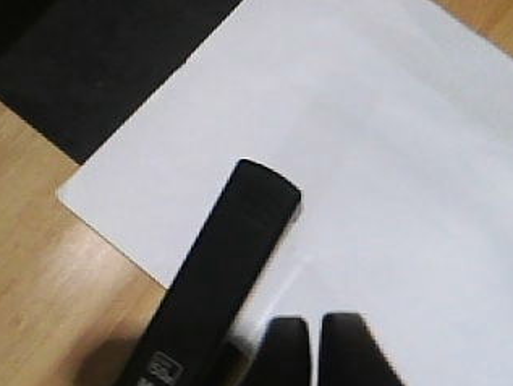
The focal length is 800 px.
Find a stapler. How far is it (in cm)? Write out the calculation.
Location: (199, 318)
Edge pixels: (164, 296), (229, 332)
Size in pixels = √((229 − 164)² + (332 − 296)²) = 74 px
Actual size ≈ 3.2 cm
Depth = focal length × actual size ÷ size in pixels = 800 × 3.2 ÷ 74 = 34.6 cm
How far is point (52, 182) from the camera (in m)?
0.42
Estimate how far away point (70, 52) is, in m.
0.44
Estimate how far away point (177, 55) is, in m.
0.44
